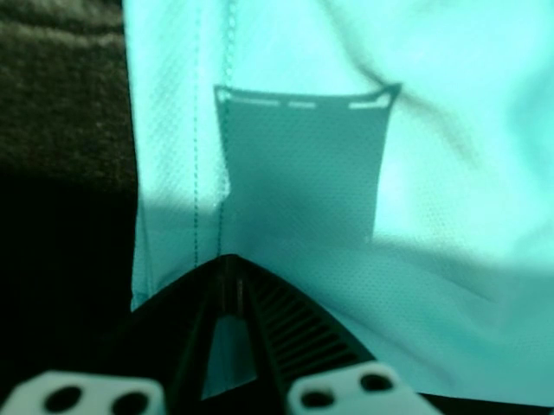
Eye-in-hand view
how far away is the spot at (180,123) from the camera in this shot
Tell me briefly. -> Around 0.108 m.
The spot at (402,322): more than 0.3 m from the lens or not? -> No
Give me the range from the camera to the spot at (229,233). Tell me briefly. -> About 0.125 m.
distance from camera to the spot at (547,233)? Answer in a sentence. -> It's 0.132 m away.
Kindly provide the distance between the spot at (289,72) and the spot at (233,172). Tell me briefly. -> Best guess: 0.033 m.
Estimate the camera's range to the spot at (289,72). Tell me briefly. -> About 0.108 m.
Of the spot at (54,376) and the spot at (233,172), is the latter farther from the camera? -> Yes
